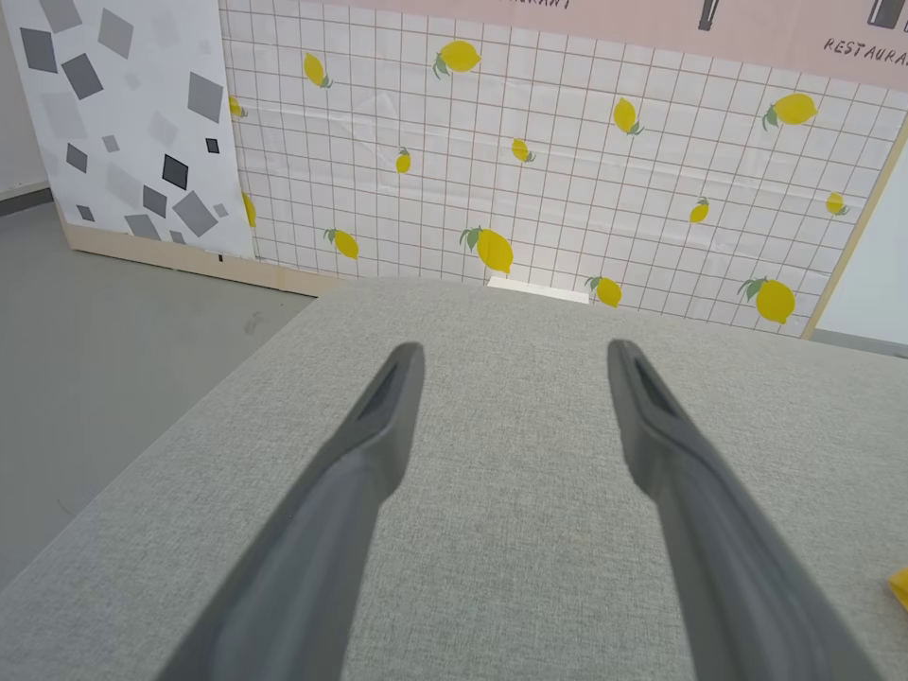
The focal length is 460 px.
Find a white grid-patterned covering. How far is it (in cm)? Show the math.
Pixel: (588, 206)
Edges: (235, 126), (861, 208)
Span in the image = √((861 − 235)² + (208 − 126)²) = 631 px
Real span ≈ 121.6 cm
Depth = focal length × real span ÷ span in the image = 460 × 121.6 ÷ 631 = 88.6 cm
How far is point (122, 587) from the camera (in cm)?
20.0
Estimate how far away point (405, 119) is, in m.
0.866
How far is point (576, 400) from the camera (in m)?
0.323
